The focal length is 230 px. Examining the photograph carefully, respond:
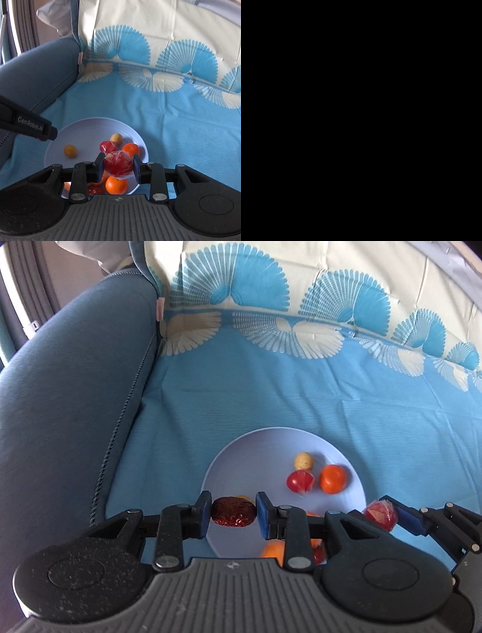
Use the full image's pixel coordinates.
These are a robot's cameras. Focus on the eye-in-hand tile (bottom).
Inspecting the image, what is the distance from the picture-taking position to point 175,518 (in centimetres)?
8.9

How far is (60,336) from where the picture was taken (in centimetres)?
19.8

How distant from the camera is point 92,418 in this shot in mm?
217

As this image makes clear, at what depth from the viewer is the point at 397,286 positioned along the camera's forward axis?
0.357 metres

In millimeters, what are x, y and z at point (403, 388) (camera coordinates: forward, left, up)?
(388, -378, 119)

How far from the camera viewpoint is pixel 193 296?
407 mm

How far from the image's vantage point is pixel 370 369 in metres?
0.411

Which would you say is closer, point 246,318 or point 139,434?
point 139,434

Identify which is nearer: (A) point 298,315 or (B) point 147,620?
(B) point 147,620

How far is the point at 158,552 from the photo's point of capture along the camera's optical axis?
6.4cm

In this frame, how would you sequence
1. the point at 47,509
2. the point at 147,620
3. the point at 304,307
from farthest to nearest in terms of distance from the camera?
the point at 304,307, the point at 47,509, the point at 147,620

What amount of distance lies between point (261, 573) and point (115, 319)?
37.3 cm

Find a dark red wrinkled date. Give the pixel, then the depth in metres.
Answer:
(233, 511), 0.130 metres

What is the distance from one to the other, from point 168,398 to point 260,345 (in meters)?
0.226

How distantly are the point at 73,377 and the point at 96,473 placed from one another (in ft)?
0.369

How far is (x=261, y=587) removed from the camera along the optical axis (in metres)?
0.050

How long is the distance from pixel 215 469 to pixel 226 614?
0.704ft

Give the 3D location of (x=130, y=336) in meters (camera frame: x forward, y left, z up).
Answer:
(0.306, 0.169, 0.170)

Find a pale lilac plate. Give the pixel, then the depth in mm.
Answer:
(241,458), 272 mm

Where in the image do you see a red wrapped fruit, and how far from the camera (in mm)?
(300, 481), 248 mm

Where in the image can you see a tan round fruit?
(304,461)
